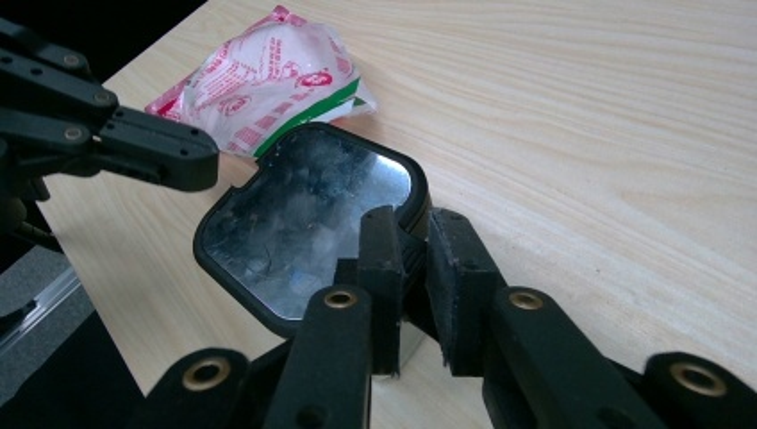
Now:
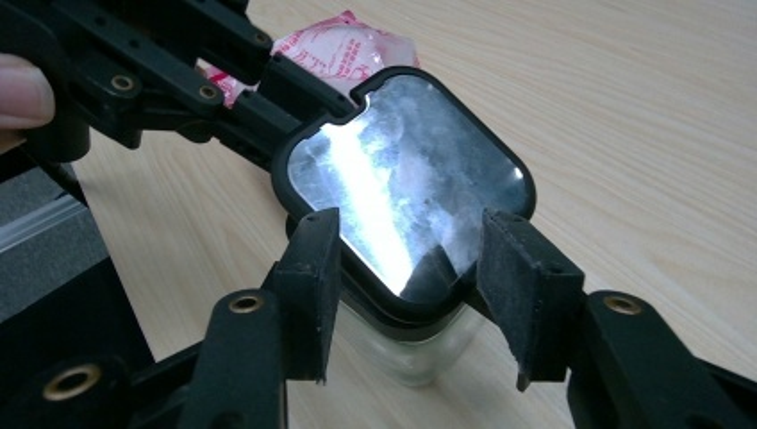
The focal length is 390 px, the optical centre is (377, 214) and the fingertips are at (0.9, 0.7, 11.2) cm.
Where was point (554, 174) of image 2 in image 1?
[506, 125]
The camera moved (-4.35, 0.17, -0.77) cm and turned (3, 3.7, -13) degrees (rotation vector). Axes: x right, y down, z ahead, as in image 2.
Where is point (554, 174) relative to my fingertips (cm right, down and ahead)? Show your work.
Match in image 1: (506, 125)
Lens distortion: small
Without the rotation = (506, 125) rotated by (-3, -3.7, 13) degrees = (492, 175)
Parallax in x = 492 - 554 = -62 px
Pixels from centre = 492 - 377 = 115 px
Depth = (focal length × move right - pixels from centre × move ahead) / parallax = (390 × (-4.35) - 115 × (-0.77)) / (-62) = (-1696.5 - (-88.55)) / (-62) = -1607.95 / (-62) = 25.9 cm
Right of the camera = (x - centre x) × depth / focal length = (554 - 377) × 25.9 / 390 = 11.8 cm
Down from the camera = (y - centre y) × depth / focal length = (174 - 214) × 25.9 / 390 = -2.7 cm
From the fingertips = (right, down, depth) - fingertips = (11.8, -2.7, 25.9) - (0.9, 0.7, 11.2) = (10.9, -3.4, 14.7) cm
Would closing now pinch that exact spot? no
